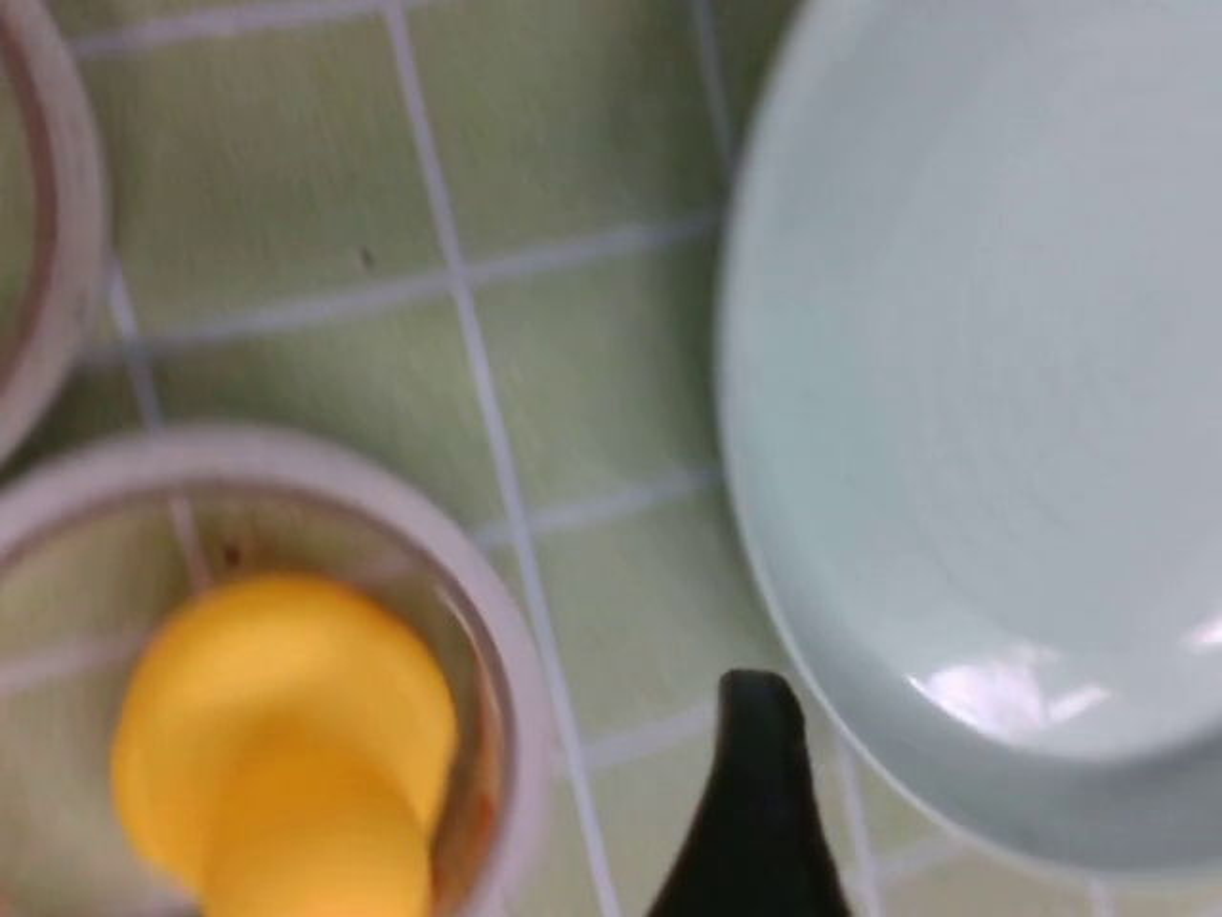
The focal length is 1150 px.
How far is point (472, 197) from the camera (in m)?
0.18
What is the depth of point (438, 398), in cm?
17.8
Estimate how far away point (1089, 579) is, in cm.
21.6
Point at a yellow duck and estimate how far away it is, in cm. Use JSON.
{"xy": [287, 740], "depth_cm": 14.6}
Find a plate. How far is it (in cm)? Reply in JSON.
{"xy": [969, 362], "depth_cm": 20.4}
